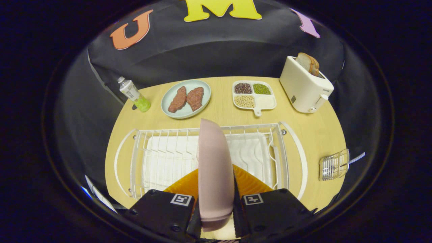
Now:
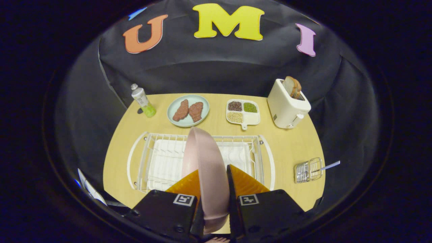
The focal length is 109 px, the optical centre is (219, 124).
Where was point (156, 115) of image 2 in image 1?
[151, 108]
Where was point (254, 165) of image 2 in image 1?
[274, 163]
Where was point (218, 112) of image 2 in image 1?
[222, 97]
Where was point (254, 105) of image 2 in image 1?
[266, 86]
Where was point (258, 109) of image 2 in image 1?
[271, 90]
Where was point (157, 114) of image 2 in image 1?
[151, 107]
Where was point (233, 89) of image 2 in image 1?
[238, 71]
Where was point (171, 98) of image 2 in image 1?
[167, 87]
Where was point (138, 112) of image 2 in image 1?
[133, 108]
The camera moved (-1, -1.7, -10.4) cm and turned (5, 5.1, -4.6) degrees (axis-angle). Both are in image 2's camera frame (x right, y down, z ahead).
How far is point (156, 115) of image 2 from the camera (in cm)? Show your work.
In image 1: (151, 108)
Lens distortion: too large to triangulate
Depth: about 49.9 cm
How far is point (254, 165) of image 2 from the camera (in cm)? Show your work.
In image 1: (274, 163)
Lens distortion: too large to triangulate
Depth: about 35.0 cm
